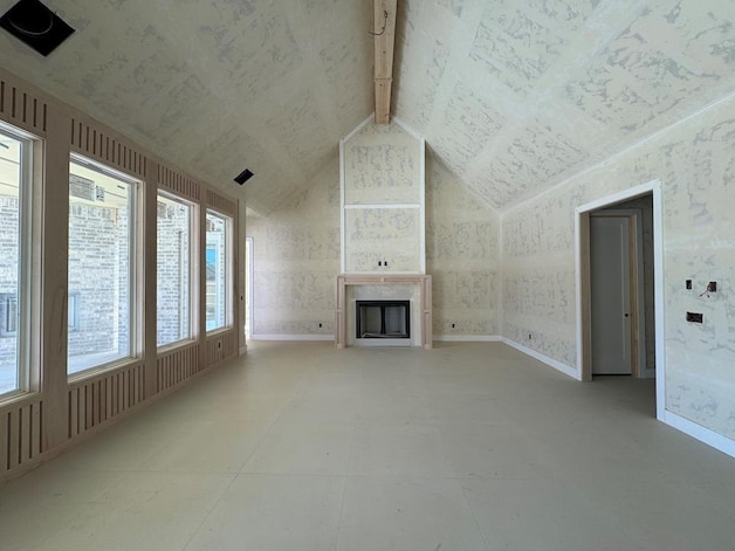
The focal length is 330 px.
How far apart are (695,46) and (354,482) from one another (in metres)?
3.75

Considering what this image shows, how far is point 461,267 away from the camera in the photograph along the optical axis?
23.3ft

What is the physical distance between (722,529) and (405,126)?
260 inches

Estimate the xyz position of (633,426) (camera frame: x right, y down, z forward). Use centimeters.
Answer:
(236, 133, 289)

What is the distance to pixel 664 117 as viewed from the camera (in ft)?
9.18

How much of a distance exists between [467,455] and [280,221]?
19.8 feet

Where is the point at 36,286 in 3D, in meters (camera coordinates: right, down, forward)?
(-2.35, 0.07, 2.32)

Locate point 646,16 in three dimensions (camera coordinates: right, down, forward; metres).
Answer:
(1.97, -1.83, 2.29)

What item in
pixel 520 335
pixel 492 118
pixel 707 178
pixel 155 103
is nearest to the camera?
pixel 707 178

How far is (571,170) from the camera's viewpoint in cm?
422

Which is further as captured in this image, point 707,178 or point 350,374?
point 350,374

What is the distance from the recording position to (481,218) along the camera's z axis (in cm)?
708

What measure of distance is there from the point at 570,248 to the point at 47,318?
552cm

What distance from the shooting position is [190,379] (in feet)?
13.8

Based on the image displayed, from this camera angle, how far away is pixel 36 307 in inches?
91.5

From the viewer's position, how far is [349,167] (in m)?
6.66

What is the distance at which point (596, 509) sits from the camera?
184 cm

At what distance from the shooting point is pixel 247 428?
9.45 ft

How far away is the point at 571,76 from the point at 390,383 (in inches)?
151

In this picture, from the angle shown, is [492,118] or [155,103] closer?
[155,103]

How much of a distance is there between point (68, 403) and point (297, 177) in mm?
5083

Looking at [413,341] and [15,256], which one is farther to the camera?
[413,341]

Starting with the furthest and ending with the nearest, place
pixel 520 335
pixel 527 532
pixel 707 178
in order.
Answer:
pixel 520 335, pixel 707 178, pixel 527 532
